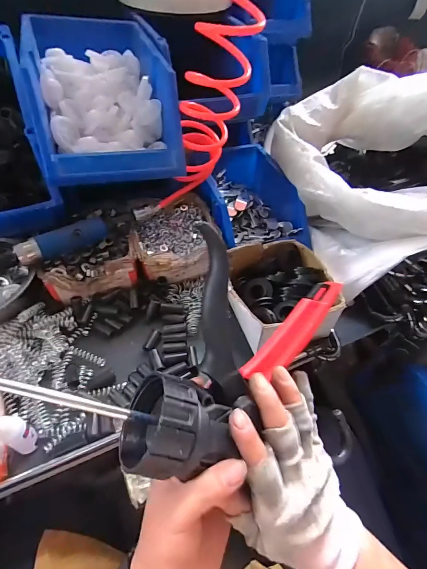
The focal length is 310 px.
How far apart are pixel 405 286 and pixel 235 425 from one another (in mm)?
380

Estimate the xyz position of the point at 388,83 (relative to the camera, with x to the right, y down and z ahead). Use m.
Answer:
(0.305, -0.350, 0.548)

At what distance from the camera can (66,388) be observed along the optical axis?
0.40 metres

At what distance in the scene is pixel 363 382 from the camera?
0.65 m

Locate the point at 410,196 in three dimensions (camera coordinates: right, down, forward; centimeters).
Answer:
(29.5, -13.2, 47.2)

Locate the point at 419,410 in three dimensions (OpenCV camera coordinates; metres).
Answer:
(0.354, 0.217, 0.542)

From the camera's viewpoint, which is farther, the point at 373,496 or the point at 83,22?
the point at 83,22

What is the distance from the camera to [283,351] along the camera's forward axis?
0.27 meters

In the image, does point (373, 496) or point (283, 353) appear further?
point (373, 496)

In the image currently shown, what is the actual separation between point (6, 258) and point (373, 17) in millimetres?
1316

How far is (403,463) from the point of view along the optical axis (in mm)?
599

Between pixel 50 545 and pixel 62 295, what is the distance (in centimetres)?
31.2

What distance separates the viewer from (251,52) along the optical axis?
589 millimetres

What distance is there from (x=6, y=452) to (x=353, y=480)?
47.2cm

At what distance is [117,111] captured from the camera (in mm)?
523

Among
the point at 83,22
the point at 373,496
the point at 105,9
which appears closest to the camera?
the point at 373,496

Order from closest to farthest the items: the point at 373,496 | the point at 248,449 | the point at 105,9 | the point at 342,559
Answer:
the point at 248,449 < the point at 342,559 < the point at 373,496 < the point at 105,9

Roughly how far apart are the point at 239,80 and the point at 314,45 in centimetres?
90.8

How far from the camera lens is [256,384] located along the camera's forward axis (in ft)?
0.78

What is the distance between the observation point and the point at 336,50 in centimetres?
107.2

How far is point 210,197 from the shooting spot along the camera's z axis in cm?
54.3

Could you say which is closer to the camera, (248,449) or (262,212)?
(248,449)

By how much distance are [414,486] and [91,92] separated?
0.90 metres
